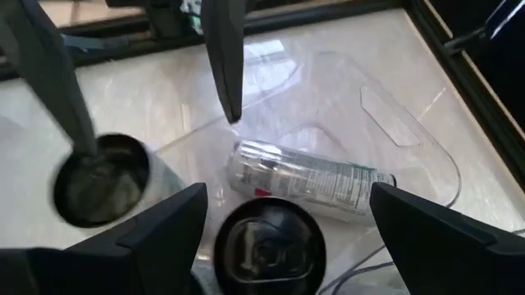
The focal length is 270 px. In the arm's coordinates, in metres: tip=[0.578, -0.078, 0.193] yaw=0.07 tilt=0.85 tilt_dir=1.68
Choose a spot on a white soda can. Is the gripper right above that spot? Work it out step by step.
White soda can: pixel (323, 183)
Going straight down, the gripper lands at: (283, 251)
Error right in the picture ≈ 0.039 m
Error up in the picture ≈ 0.055 m
Picture right, in the arm's axes = (cos(yaw), sin(yaw)) = (cos(0.07), sin(0.07)) = (0.998, 0.070)
Picture up, in the arm's axes = (-sin(yaw), cos(yaw)) = (-0.070, 0.998)
Move = error right · picture right + error up · picture up = 0.039 · (0.998, 0.070) + 0.055 · (-0.070, 0.998) = (0.035, 0.058) m
Goal = tip + move = (0.578, -0.078) + (0.035, 0.058) = (0.613, -0.020) m
Distance to move = √(0.035² + 0.058²) = 0.068 m
Lined up (within 0.02 m)? 0.068 ≥ 0.02, so no
